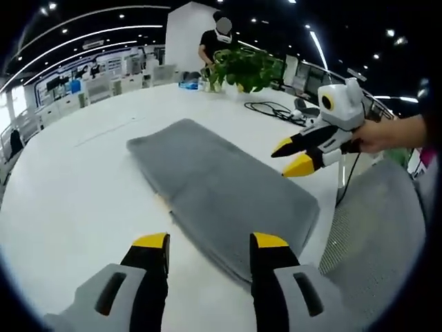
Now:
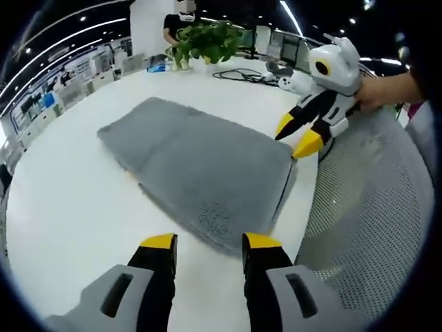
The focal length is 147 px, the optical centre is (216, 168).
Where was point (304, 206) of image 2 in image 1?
[318, 251]
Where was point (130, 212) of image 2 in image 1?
hidden
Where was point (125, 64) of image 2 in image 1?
[155, 72]
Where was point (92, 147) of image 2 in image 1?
[118, 155]
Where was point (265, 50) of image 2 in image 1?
[291, 82]
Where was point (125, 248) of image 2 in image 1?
hidden
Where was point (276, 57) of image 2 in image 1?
[300, 90]
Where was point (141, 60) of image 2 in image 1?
[172, 72]
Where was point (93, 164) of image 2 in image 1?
[118, 174]
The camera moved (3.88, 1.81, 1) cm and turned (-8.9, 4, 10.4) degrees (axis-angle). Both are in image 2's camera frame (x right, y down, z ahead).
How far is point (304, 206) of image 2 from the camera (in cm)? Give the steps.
Same point in image 1: (318, 251)
Lens distortion: too large to triangulate
Depth by eye ≈ 16.7 cm
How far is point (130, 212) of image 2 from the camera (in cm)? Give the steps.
Same point in image 1: hidden, so can't triangulate
Depth by eye ≈ 15.6 cm
